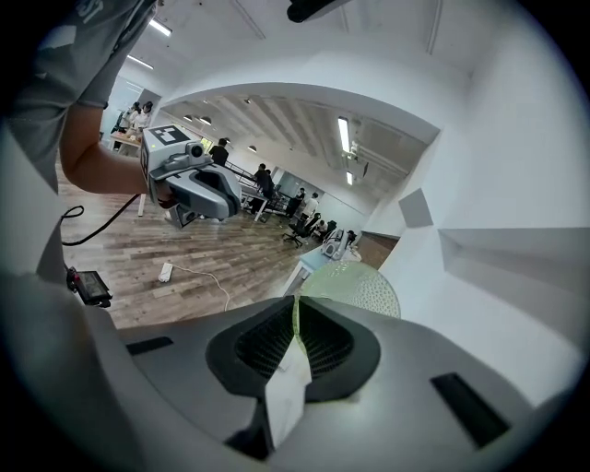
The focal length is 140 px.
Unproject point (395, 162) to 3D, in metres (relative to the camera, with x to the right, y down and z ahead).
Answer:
(1.853, -1.332, 2.155)

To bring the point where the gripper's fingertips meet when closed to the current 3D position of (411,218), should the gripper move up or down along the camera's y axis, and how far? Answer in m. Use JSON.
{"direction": "up", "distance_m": 0.149}

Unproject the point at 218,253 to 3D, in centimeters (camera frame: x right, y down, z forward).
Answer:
(-111.2, 28.3, 184.5)

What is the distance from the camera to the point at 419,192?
571mm

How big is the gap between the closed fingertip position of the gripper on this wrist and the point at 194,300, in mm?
1438

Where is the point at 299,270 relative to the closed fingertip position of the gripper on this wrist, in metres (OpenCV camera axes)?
(0.032, 0.313, 1.238)

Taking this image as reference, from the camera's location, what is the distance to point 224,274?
1.57m

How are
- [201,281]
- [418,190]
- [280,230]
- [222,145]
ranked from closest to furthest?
[418,190] → [201,281] → [222,145] → [280,230]

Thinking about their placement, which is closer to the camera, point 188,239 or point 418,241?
point 418,241

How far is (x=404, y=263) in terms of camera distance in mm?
692

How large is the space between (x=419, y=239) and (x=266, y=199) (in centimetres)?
372.1

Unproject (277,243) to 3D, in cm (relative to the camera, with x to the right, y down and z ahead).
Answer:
(-45.5, 25.7, 337.8)

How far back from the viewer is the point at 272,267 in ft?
7.55

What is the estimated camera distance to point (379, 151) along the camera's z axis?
2.24 m

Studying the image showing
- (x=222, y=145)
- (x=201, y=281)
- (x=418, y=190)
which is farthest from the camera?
(x=222, y=145)

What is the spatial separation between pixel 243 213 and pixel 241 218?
44.8 centimetres

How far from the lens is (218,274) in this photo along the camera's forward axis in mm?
1502

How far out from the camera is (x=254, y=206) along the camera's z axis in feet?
13.79

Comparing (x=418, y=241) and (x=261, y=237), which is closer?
(x=418, y=241)

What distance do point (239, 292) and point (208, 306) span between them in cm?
39.6

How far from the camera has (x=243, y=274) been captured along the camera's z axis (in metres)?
1.78

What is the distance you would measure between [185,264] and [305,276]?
1.92 metres

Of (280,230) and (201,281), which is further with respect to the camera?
(280,230)

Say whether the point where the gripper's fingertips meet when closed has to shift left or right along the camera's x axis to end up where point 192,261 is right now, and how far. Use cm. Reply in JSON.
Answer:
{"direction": "left", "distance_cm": 122.6}

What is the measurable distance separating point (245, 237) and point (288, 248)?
112.4 centimetres

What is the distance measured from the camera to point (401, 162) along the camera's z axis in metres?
2.08

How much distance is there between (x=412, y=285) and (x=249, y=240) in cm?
265.9
